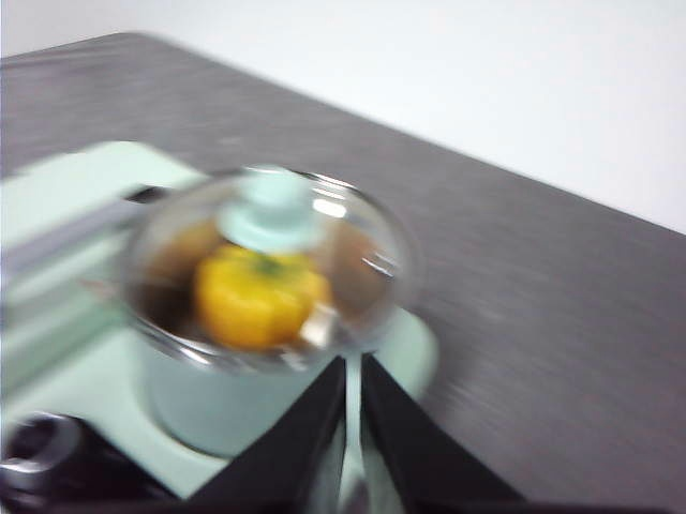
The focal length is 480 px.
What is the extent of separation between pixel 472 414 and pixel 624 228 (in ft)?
1.192

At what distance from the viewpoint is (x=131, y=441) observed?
0.265 m

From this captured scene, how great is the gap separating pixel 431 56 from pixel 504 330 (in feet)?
1.328

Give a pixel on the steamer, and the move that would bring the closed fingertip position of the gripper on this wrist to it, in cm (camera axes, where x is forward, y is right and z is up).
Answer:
(204, 402), offset (10.7, -7.1, -4.0)

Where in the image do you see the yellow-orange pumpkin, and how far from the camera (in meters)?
(258, 295), 0.291 meters

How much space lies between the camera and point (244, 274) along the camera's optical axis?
29.9 cm

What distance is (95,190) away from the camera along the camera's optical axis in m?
0.380

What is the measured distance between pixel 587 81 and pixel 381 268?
0.462m

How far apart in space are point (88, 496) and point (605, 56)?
62.3cm

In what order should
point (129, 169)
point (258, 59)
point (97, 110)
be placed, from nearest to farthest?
point (129, 169) → point (97, 110) → point (258, 59)

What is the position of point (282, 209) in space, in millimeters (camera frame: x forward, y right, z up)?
(232, -33, 22)

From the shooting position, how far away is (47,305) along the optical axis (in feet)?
0.929

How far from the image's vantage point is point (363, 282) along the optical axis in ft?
0.844

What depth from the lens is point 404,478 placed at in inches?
2.79

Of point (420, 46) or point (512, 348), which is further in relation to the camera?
point (420, 46)

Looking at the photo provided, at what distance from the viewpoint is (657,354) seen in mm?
436

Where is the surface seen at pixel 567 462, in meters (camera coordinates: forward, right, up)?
(0.346, 0.154, -0.148)

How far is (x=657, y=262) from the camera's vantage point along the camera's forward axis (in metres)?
0.545

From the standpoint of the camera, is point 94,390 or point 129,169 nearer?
point 94,390
